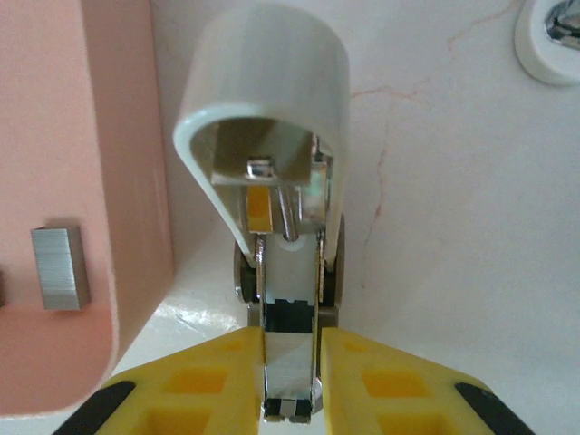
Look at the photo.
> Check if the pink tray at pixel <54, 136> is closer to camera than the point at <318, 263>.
No.
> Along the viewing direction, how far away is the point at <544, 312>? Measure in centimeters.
10.6
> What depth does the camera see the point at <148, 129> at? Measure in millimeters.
95
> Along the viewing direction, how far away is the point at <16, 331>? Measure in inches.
4.3
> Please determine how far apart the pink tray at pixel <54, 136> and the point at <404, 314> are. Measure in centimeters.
12.3
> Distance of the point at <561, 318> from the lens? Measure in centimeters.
10.5
